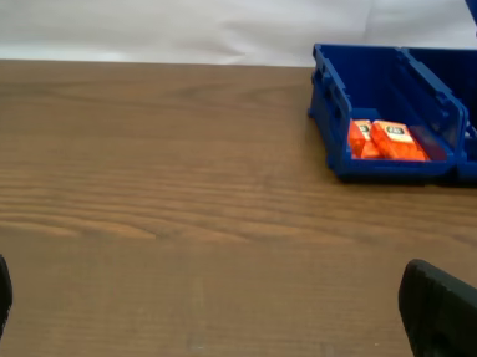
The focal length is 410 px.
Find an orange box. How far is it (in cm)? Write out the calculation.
Pixel: (397, 146)
Endpoints: (371, 137), (419, 144)
Span in the image = √((419 - 371)² + (144 - 137)²) = 49 px
Real span ≈ 4.4 cm
Depth = focal length × real span / span in the image = 410 × 4.4 / 49 = 36.8 cm
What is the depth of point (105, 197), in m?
0.357
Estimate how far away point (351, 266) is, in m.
0.298
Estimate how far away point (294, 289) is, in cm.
28.1
